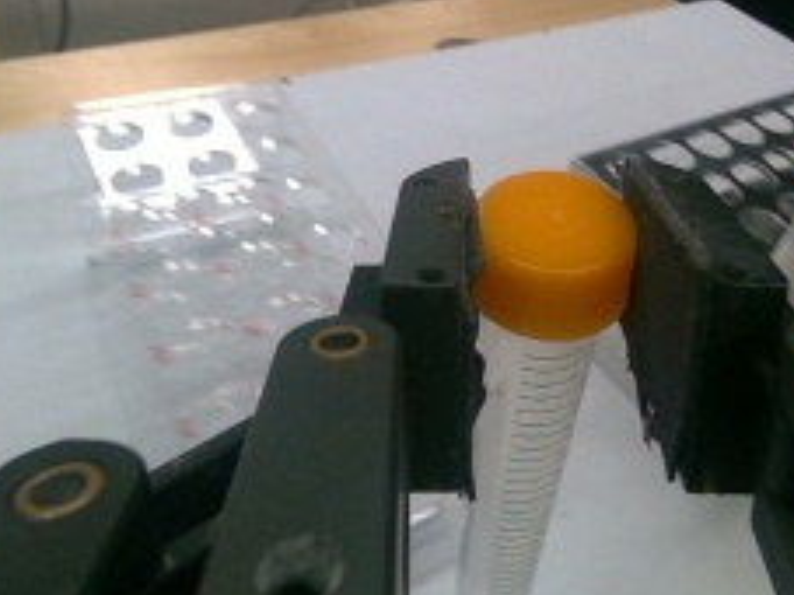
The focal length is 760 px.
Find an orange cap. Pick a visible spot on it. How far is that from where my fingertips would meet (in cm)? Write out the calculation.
Where the fingertips would meet: at (535, 226), depth ≈ 11.2 cm
Orange cap: at (554, 246), depth ≈ 9.1 cm
Forward = object depth - fingertip depth = 9.1 - 11.2 = -2.1 cm
Right of the fingertips ≈ 0.1 cm
Down from the fingertips ≈ 0.2 cm
Total distance = √(forward² + right² + down²) = √((-2.1)² + 0.1² + 0.2²) = 2.1 cm
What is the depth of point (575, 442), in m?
0.28
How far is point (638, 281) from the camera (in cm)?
9.7
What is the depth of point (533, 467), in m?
0.11
